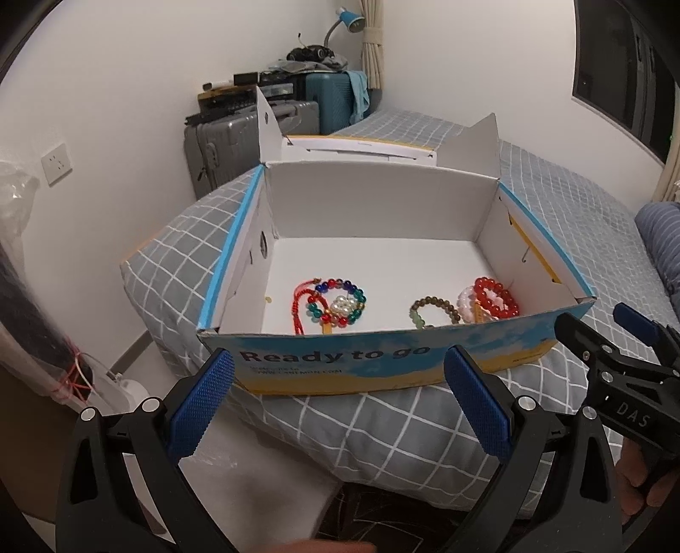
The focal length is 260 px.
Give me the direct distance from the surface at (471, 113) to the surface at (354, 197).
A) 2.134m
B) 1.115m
B
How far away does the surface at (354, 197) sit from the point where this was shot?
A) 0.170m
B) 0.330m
B
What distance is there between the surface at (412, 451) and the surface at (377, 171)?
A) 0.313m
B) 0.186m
A
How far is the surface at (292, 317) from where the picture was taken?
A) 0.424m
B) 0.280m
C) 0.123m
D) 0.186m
B
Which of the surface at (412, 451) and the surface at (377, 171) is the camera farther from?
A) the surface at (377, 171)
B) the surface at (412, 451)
A
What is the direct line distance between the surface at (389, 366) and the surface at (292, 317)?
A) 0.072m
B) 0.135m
B
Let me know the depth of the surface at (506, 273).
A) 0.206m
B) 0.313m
B
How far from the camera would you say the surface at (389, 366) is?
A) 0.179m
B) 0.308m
A
